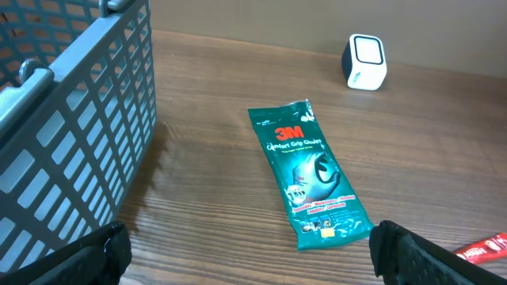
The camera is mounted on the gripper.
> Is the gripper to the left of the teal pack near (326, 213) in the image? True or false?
true
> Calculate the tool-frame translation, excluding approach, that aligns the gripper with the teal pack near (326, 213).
right 11.2 cm, then down 20.1 cm
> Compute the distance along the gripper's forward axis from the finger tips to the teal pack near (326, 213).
approx. 23.9 cm
